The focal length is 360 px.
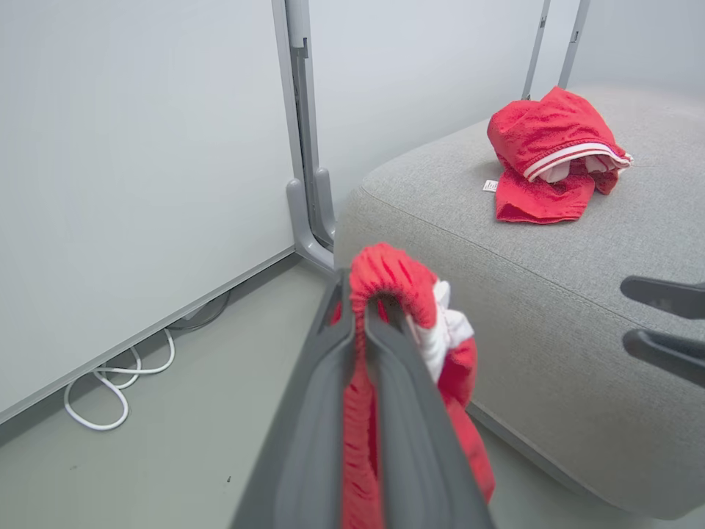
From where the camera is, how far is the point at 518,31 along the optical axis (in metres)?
1.109

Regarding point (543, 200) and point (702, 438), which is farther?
point (543, 200)

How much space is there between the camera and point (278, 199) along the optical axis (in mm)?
771

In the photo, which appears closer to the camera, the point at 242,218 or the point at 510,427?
the point at 510,427

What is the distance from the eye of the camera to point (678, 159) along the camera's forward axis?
1.611 ft

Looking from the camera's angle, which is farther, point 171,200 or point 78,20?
point 171,200

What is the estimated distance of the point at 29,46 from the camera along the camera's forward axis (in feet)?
1.322

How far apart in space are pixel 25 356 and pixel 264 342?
0.373m

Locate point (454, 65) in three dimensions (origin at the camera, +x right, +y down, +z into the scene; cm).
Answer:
(28.7, -55.9, 97.0)

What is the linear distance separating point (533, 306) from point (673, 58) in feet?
3.617

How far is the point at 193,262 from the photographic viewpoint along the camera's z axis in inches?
27.26

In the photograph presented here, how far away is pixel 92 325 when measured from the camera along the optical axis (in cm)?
60.7

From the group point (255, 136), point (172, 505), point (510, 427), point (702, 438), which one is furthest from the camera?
point (255, 136)

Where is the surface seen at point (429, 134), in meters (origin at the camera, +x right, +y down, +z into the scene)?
(0.231, -0.390, 1.045)

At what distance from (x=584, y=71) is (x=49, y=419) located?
5.539 ft

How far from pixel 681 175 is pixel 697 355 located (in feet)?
1.689

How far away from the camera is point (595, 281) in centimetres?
33.8

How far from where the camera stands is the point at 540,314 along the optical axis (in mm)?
357

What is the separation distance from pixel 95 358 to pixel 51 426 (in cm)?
13.6

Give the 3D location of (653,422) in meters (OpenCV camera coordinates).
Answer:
(0.269, 0.143, 0.304)

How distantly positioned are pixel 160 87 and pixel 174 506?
606 millimetres

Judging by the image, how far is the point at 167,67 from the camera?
0.514 metres

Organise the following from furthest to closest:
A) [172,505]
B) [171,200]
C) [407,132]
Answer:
[407,132], [171,200], [172,505]
